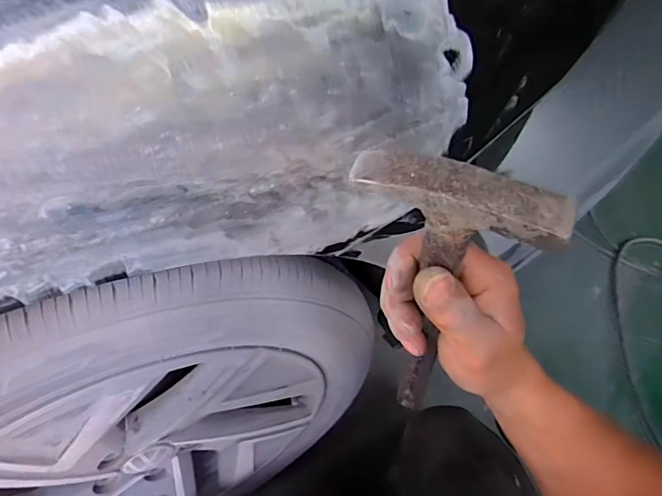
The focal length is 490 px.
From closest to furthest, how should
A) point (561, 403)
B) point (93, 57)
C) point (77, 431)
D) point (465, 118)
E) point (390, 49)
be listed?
point (93, 57), point (390, 49), point (561, 403), point (465, 118), point (77, 431)

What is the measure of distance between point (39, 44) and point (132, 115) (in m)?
0.045

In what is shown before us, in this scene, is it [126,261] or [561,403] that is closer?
[126,261]

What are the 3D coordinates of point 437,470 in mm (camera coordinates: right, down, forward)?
(163, 342, 748)

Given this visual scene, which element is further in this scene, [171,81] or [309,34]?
[309,34]

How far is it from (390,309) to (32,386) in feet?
0.890

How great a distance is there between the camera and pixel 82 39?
212mm

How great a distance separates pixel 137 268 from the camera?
0.980ft

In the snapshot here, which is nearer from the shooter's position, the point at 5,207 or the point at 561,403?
the point at 5,207

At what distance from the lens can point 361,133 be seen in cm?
32.1

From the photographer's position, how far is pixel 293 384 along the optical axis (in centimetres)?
60.9

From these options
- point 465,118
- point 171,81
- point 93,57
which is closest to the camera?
point 93,57

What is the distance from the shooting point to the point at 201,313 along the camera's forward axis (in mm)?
399

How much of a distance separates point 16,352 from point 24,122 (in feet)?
0.662

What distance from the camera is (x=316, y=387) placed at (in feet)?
2.135

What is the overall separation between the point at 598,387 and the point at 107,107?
43.99 inches

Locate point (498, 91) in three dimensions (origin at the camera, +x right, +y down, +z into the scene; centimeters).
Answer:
(12.8, -11.9, 38.8)

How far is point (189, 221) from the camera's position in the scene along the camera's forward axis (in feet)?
0.963

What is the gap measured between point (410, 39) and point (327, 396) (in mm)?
505

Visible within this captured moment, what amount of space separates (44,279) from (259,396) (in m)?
0.354

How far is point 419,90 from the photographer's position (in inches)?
12.94

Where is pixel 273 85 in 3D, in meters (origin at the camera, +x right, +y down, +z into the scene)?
(-0.031, -0.086, 0.267)

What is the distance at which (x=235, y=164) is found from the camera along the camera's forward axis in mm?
279
